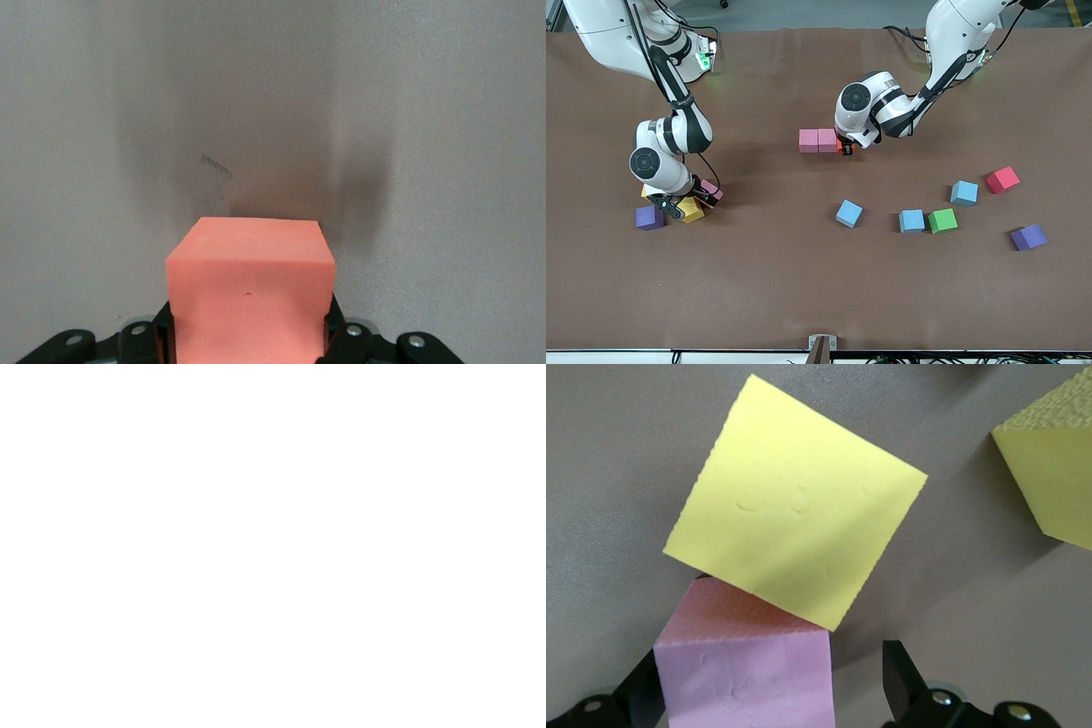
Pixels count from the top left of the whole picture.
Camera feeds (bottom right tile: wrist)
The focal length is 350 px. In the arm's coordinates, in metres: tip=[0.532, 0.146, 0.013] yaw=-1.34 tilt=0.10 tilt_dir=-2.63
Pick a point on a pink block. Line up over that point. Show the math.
Pink block: at (748, 686)
Spot straight below the gripper: (778, 648)
Error right in the image: about -0.009 m
Error up in the image: about 0.013 m (measured parallel to the ground, though from here the point appears below the landing spot)
Image right, in the arm's axes = (cos(yaw), sin(yaw)) = (cos(-1.34), sin(-1.34)) = (0.229, -0.973)
Image up, in the arm's axes = (-sin(yaw), cos(yaw)) = (0.973, 0.229)
Move = error right * image right + error up * image up = -0.009 * (0.229, -0.973) + 0.013 * (0.973, 0.229) = (0.011, 0.012) m
New position = tip + move = (0.532, 0.146) + (0.011, 0.012) = (0.543, 0.158) m
Distance to move = sqrt(0.011^2 + 0.012^2) = 0.016 m
Lined up to begin with (within 0.02 m)? 0.016 < 0.02, so yes
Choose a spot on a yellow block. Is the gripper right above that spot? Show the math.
Yellow block: at (795, 537)
Spot straight below the gripper: (778, 648)
Error right in the image: about 0.008 m
Error up in the image: about 0.065 m
Image right, in the arm's axes = (cos(yaw), sin(yaw)) = (cos(-1.34), sin(-1.34)) = (0.229, -0.973)
Image up, in the arm's axes = (-sin(yaw), cos(yaw)) = (0.973, 0.229)
Move = error right * image right + error up * image up = 0.008 * (0.229, -0.973) + 0.065 * (0.973, 0.229) = (0.065, 0.007) m
New position = tip + move = (0.532, 0.146) + (0.065, 0.007) = (0.597, 0.153) m
Distance to move = sqrt(0.065^2 + 0.007^2) = 0.065 m
Lined up (within 0.02 m)? 0.065 >= 0.02, so no
